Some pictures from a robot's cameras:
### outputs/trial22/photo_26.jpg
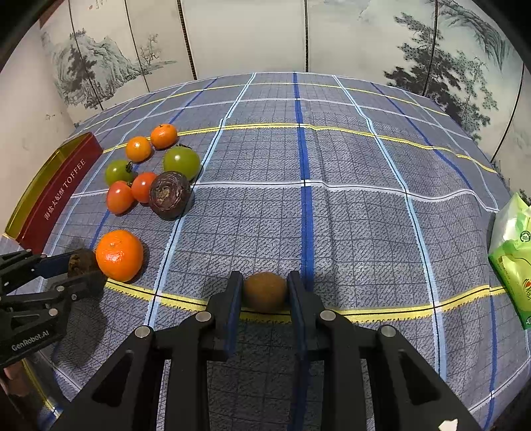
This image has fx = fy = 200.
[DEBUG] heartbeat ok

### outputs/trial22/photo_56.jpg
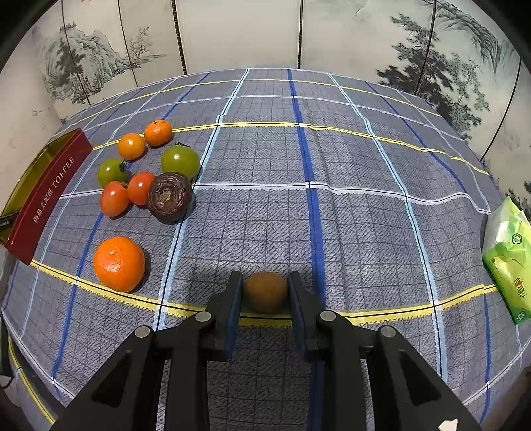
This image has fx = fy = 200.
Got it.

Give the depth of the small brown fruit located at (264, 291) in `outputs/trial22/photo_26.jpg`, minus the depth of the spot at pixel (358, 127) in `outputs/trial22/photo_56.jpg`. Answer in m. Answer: -0.132 metres
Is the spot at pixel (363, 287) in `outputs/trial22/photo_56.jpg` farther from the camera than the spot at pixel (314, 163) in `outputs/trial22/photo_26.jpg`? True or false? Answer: False
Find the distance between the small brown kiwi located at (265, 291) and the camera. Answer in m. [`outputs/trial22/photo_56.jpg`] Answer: 0.105 metres
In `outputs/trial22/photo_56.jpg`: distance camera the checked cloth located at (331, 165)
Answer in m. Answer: 0.191 metres
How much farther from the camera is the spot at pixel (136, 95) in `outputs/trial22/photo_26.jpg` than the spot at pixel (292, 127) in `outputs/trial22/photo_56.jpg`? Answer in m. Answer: 0.707 metres
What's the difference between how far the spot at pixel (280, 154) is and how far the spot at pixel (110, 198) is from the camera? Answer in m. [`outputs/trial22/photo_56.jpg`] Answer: 0.056 metres
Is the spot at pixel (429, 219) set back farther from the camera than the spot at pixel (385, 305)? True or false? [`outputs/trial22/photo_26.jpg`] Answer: True
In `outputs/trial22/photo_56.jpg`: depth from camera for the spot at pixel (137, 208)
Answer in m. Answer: 0.167 metres
